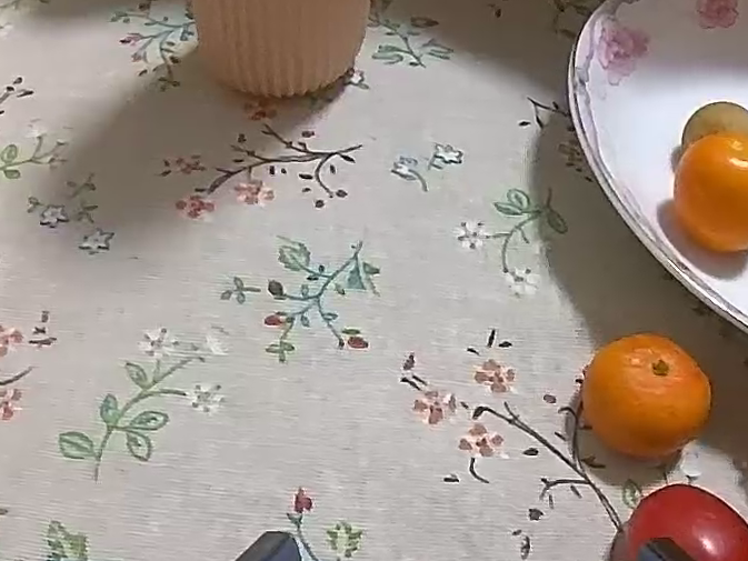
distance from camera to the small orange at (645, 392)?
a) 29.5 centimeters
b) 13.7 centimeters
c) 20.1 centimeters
c)
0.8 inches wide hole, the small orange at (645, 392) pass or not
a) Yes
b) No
b)
